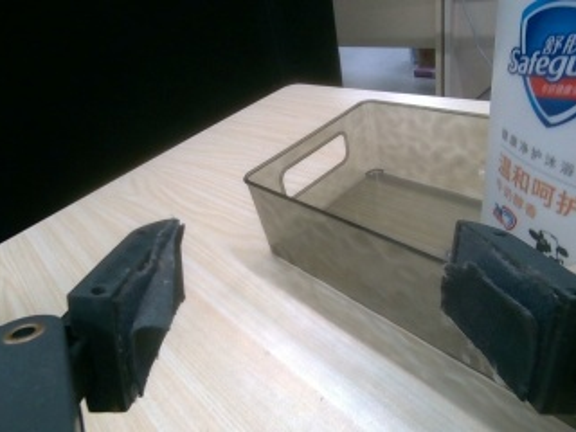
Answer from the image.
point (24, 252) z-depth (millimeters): 439
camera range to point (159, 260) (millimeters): 83
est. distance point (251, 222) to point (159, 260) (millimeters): 303
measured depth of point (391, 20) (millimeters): 1637
